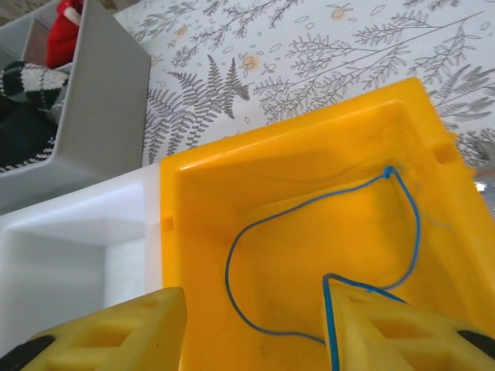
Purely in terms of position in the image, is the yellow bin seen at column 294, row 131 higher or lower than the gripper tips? Higher.
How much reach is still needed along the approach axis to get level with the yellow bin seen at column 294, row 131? Approximately 57 mm.
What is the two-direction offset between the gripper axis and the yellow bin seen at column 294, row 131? Right: 18 mm and up: 38 mm.
